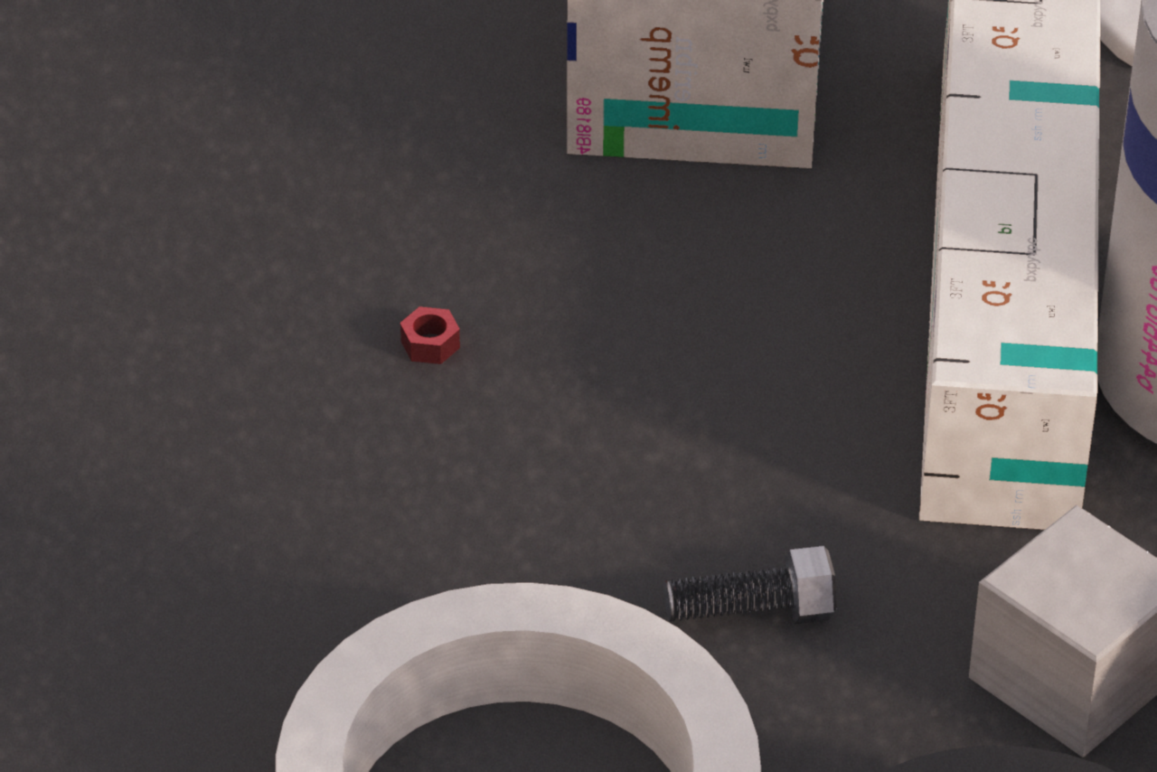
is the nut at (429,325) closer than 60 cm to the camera no
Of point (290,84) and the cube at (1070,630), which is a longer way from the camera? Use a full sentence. Between point (290,84) and the cube at (1070,630), the one lying at greater depth is point (290,84).
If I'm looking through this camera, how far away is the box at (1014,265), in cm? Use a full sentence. The box at (1014,265) sits 95.0 cm from the camera.
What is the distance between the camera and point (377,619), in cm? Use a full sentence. From where the picture was taken, point (377,619) is about 89.9 cm away.
